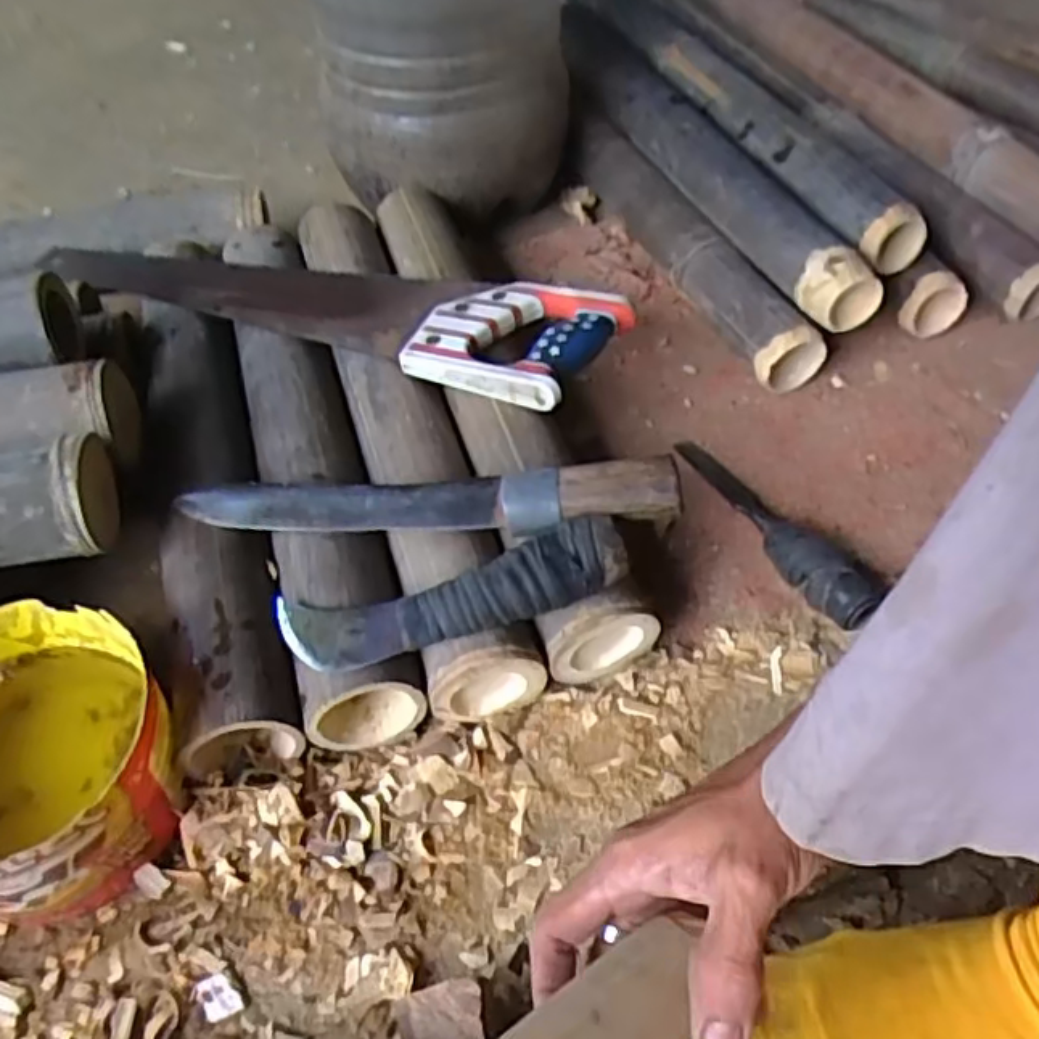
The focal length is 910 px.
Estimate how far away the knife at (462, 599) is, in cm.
53.6
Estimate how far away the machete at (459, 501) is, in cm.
57.3
